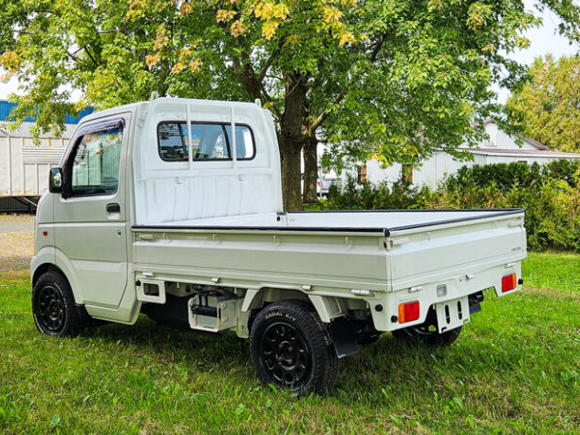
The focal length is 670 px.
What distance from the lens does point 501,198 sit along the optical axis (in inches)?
584

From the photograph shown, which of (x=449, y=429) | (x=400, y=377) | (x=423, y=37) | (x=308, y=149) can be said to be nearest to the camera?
(x=449, y=429)

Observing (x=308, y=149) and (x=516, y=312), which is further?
(x=308, y=149)

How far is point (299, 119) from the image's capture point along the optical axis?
15.5m

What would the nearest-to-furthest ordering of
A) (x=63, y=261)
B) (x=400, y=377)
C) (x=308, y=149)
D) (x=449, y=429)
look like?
1. (x=449, y=429)
2. (x=400, y=377)
3. (x=63, y=261)
4. (x=308, y=149)

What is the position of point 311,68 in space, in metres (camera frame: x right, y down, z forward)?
(0.38, -2.61, 11.80)

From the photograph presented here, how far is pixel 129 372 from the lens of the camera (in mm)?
5547

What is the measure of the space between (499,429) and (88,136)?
15.1ft

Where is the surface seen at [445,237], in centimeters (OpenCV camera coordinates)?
(113, 15, 488)

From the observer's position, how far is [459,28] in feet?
41.7

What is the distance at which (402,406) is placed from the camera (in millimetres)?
4703

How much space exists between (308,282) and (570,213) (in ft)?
33.3

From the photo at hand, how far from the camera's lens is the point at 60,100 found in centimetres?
1614

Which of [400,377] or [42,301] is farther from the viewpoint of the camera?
[42,301]

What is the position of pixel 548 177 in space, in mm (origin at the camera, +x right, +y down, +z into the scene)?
(6623, -1034, 17207)

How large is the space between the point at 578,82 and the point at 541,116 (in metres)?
3.53

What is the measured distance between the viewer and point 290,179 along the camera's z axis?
15064 millimetres

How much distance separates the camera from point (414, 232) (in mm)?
4506

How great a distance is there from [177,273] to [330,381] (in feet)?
5.33

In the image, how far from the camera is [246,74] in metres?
13.7

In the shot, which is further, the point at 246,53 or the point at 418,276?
the point at 246,53

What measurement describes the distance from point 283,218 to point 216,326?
204 cm

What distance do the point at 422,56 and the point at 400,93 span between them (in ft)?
5.71
